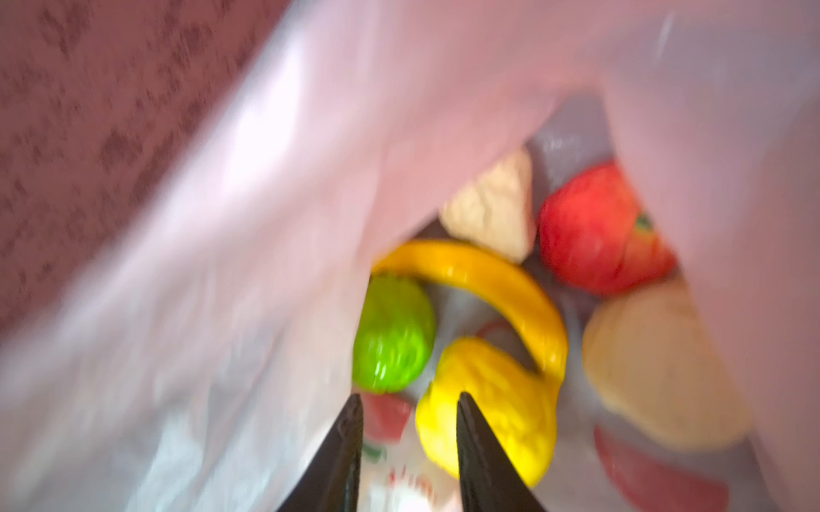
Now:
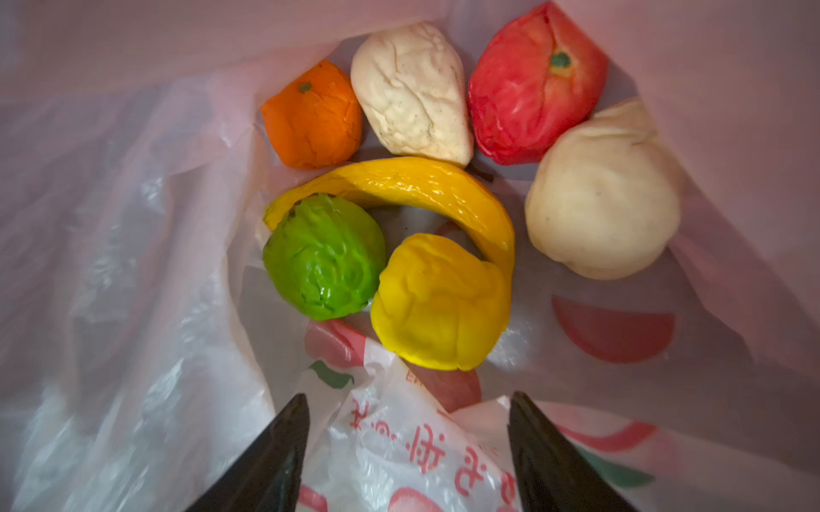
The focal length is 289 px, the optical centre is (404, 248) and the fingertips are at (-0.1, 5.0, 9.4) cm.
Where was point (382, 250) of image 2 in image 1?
[434, 333]
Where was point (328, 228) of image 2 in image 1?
[395, 314]
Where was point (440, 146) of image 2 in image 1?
[496, 236]
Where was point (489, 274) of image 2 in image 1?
[539, 401]
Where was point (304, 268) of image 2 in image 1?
[367, 345]
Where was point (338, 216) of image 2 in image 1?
[404, 302]
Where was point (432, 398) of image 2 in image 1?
out of view
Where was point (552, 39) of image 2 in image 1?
[637, 202]
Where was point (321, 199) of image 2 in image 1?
[391, 283]
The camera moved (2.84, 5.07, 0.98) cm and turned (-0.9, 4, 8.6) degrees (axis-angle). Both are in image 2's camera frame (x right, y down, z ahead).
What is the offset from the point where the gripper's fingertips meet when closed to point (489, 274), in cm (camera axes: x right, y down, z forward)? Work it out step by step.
In image 1: (539, 401)
Lens distortion: small
With the camera's turn undone = (539, 401) rotated by (0.9, -4, -8.6) degrees = (534, 371)
Parallax in y = 371 - 274 = 97 px
Pixels from centre = 371 - 248 = 123 px
Depth = (focal length * move down - pixels from centre * move ahead) / parallax = (289 * 5.07 - 123 * 0.98) / 97 = (1465.23 - 120.54) / 97 = 1344.69 / 97 = 13.9 cm
Right of the camera = (x - centre x) * depth / focal length = (489 - 404) * 13.9 / 289 = 4.1 cm
Down from the camera = (y - centre y) * depth / focal length = (274 - 248) * 13.9 / 289 = 1.3 cm
Offset = (right, down, depth) - fingertips = (4.1, 1.3, 13.9) - (-0.1, 5.0, 9.4) = (4.2, -3.7, 4.5) cm
Would the fingertips close on that exact spot? no
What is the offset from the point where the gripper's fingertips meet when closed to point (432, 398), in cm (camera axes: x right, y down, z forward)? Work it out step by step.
In image 1: out of view, so can't triangulate
Depth by eye ≈ 15.6 cm
Right of the camera ≈ 1.5 cm
Down from the camera ≈ 7.6 cm
Offset = (right, down, depth) - fingertips = (1.5, 7.6, 15.6) - (-0.1, 5.0, 9.4) = (1.6, 2.6, 6.2) cm
Would the fingertips close on that exact spot? no
